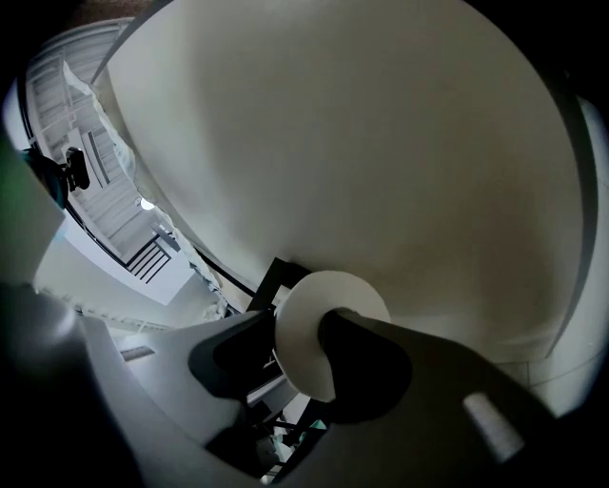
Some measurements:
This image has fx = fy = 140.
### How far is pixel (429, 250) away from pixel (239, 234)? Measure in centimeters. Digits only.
20.9

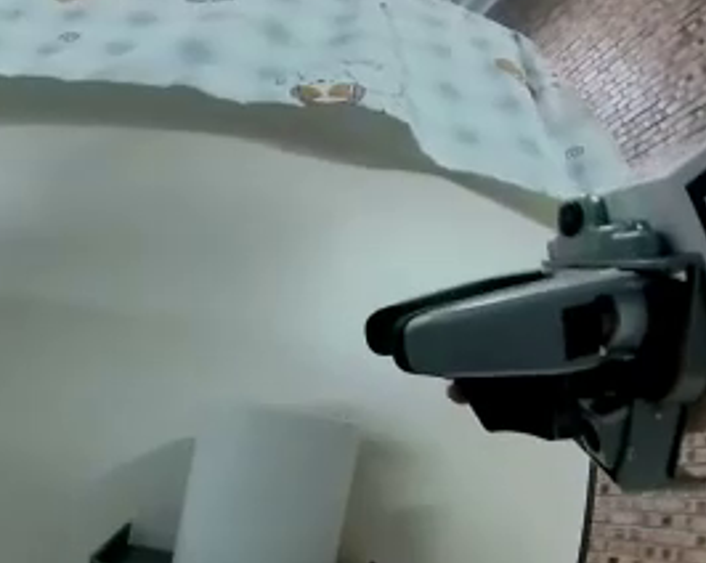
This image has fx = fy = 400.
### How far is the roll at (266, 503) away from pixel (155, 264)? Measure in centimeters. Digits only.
21.1

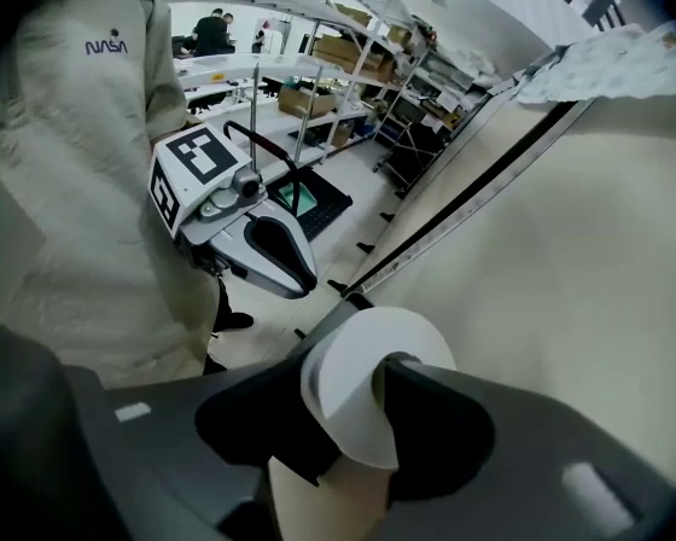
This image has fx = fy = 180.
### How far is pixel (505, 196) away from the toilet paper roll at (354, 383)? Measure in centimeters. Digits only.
49.4

